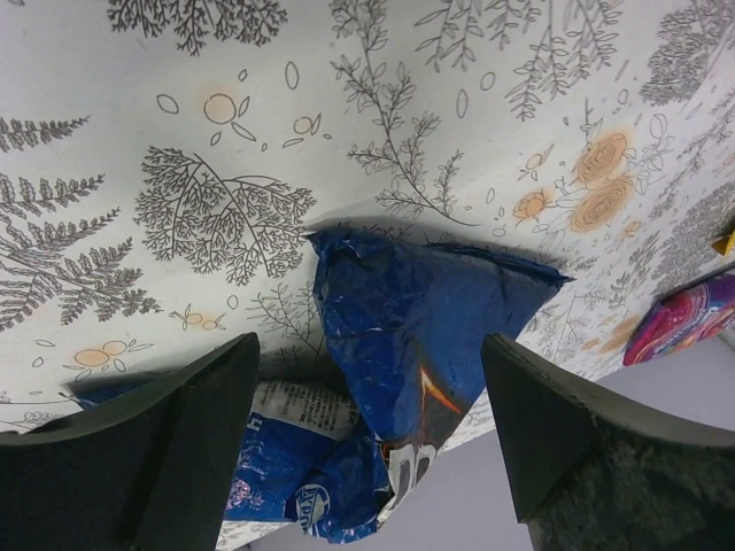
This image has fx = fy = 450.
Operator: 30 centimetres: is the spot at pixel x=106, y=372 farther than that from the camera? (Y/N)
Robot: N.
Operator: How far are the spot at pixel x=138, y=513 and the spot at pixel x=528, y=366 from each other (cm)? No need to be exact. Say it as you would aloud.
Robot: Eight centimetres.
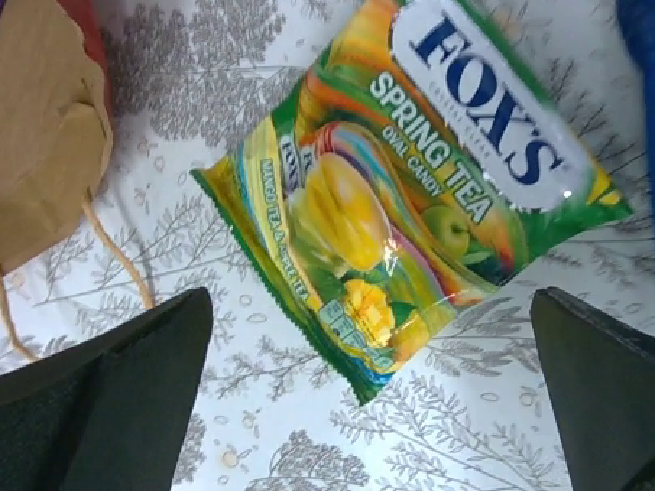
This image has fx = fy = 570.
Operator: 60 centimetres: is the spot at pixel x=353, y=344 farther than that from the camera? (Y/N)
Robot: N.
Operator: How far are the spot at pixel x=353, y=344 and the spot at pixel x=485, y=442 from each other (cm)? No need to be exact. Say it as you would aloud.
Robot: Eight centimetres.
